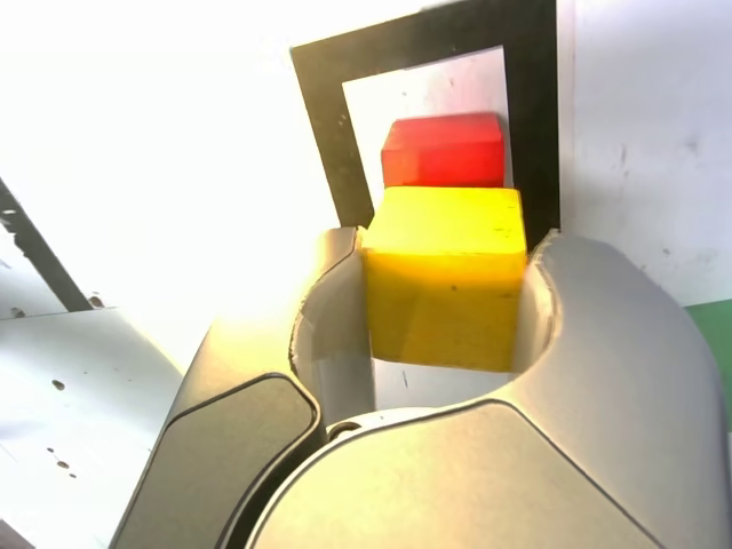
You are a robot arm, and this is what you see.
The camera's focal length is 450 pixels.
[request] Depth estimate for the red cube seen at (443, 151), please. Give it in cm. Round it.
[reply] 15
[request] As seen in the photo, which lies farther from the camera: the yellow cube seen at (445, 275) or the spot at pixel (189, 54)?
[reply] spot at pixel (189, 54)
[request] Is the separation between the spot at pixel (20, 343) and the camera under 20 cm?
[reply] no
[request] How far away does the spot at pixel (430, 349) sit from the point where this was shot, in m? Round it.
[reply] 0.13
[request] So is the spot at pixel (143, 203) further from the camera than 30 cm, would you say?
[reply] no
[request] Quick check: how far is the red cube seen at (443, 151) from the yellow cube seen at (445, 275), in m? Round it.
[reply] 0.05
